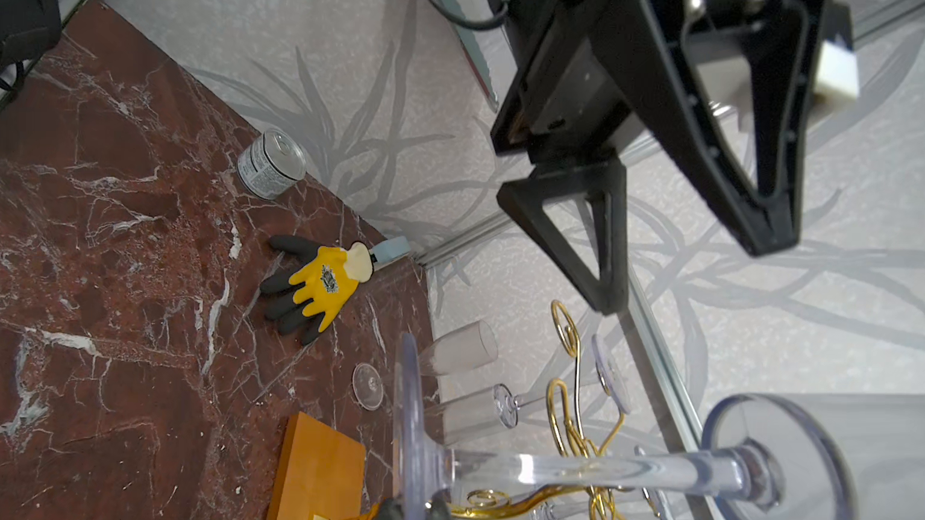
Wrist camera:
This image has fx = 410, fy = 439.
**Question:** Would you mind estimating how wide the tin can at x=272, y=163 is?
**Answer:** Approximately 93 mm.

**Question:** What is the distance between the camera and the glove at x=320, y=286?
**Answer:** Approximately 583 mm.

